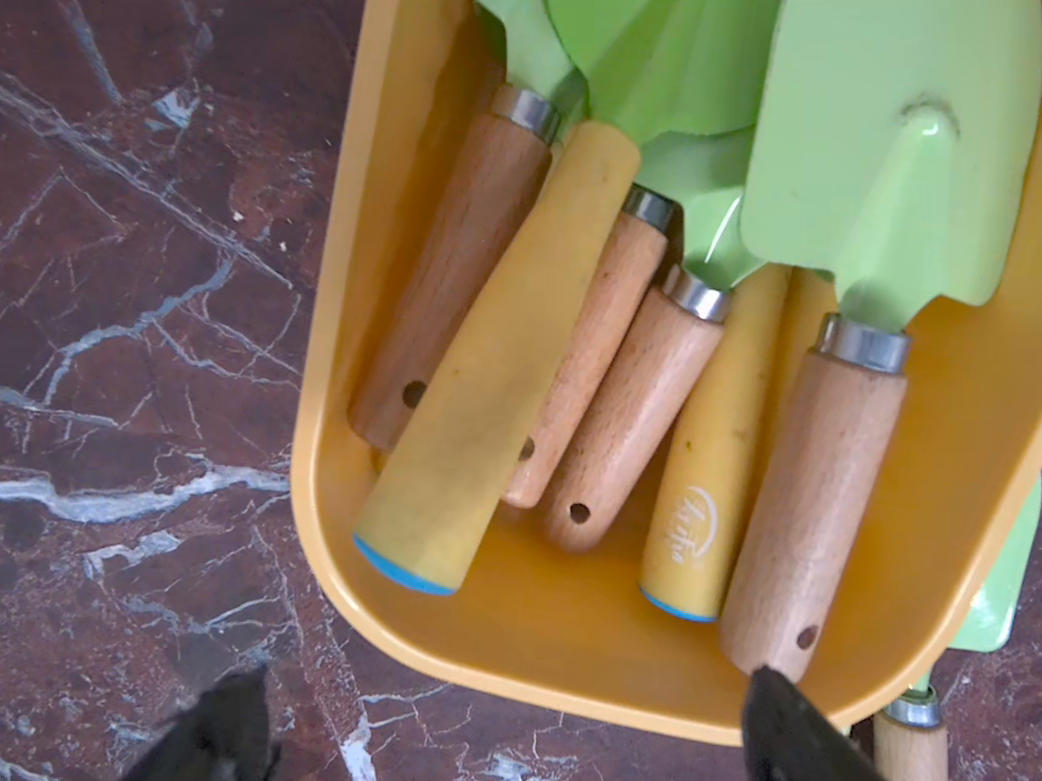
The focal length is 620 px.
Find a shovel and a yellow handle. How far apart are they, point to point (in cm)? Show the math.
Shovel: at (902, 88), depth ≈ 13.9 cm
Yellow handle: at (711, 461), depth ≈ 16.9 cm
Offset in the image plane ≈ 8.9 cm
Depth offset = 16.9 - 13.9 = 3.0 cm
Distance = √(offset in the image plane² + depth offset²) = √(8.9² + 3.0²) = 9.4 cm
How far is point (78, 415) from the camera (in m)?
0.207
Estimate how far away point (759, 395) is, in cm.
16.7
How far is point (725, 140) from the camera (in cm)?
15.4
